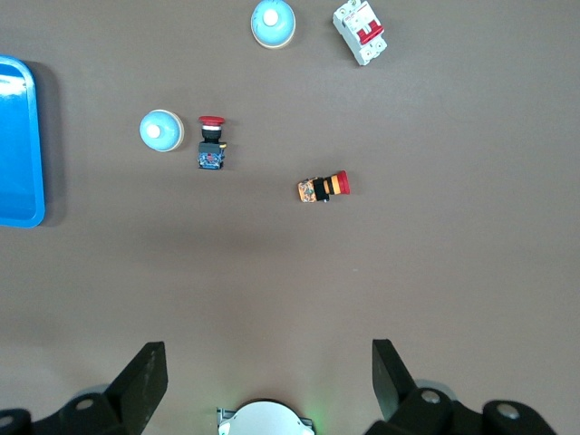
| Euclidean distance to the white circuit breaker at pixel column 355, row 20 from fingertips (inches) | 17 |
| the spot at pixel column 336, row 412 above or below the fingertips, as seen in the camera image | below |
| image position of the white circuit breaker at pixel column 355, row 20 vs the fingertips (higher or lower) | higher |
